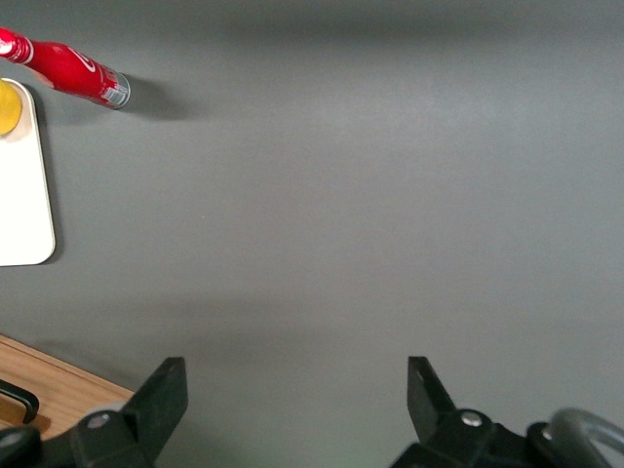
What forward advance puts the fingertips level with the bottle at pixel (63, 68), in cm? Format: JSON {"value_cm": 26.5}
Would a move to the left bring the gripper in line with the bottle at pixel (63, 68)? Format: JSON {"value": true}
In the gripper's own frame, where vertically is the bottle at pixel (63, 68) compared with the gripper's line of pointing, in cm? Format: JSON Positive means up. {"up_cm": 19.7}
